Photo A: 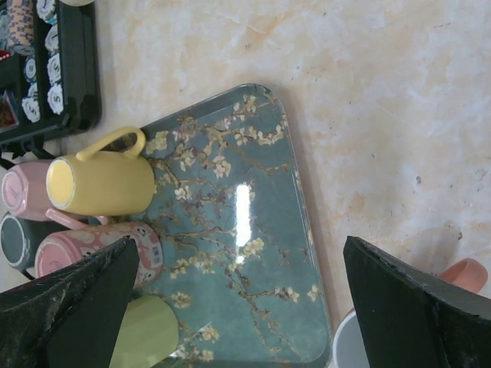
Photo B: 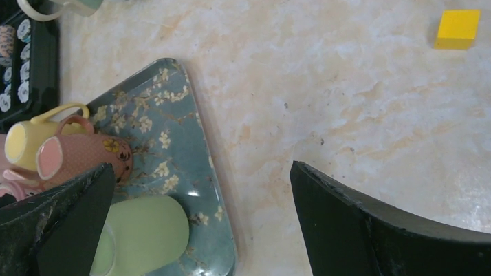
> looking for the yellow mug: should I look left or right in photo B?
Left
